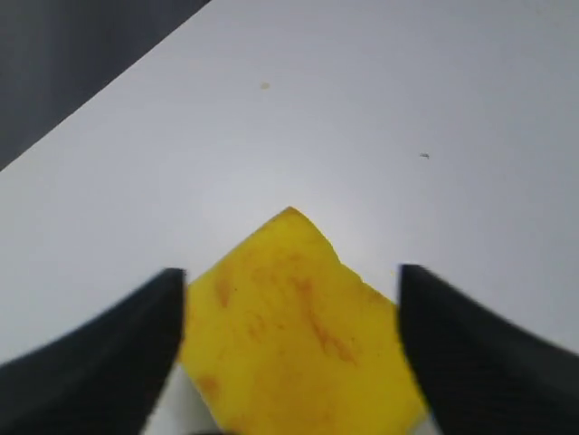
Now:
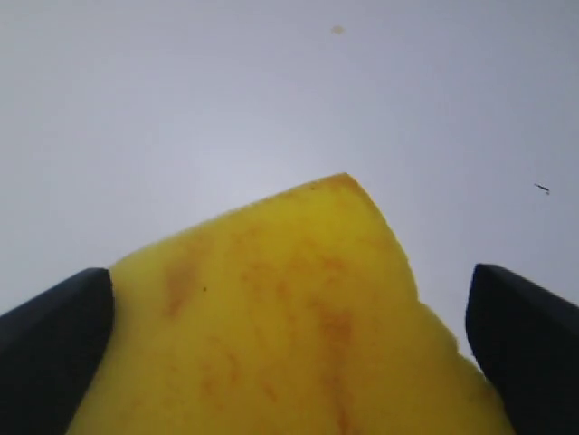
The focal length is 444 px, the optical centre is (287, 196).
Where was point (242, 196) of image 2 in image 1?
[223, 231]
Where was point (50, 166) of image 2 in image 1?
[101, 254]
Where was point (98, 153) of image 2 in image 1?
[127, 236]
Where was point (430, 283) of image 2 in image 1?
[350, 244]
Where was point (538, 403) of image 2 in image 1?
on the gripper
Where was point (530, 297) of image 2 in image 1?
on the gripper
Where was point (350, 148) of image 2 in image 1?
[282, 174]
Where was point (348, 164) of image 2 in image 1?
[283, 185]
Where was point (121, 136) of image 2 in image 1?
[137, 219]
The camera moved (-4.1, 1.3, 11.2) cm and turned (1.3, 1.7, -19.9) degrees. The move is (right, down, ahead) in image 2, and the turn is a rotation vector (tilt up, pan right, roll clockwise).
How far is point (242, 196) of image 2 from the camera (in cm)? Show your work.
Match in image 1: (223, 231)
Lens distortion: small
Corrected for the turn = (223, 231) rotated by (-1.3, -1.7, 19.9) degrees = (200, 215)
Disparity in x = 200 - 242 = -42 px
Pixels from centre = 200 - 287 = -87 px
Depth = (focal length * move right - pixels from centre * move ahead) / disparity = (444 * (-4.1) - (-87) * 11.2) / (-42) = (-1820.4 - (-974.4)) / (-42) = -846 / (-42) = 20.1 cm
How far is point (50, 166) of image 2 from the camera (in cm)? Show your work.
Match in image 1: (101, 254)
Lens distortion: small
Corrected for the turn = (101, 254) rotated by (-1.3, -1.7, 19.9) degrees = (75, 195)
Disparity in y = 195 - 166 = 29 px
Pixels from centre = 195 - 196 = -1 px
Depth = (focal length * move down - pixels from centre * move ahead) / disparity = (444 * 1.3 - (-1) * 11.2) / 29 = (577.2 - (-11.2)) / 29 = 588.4 / 29 = 20.3 cm
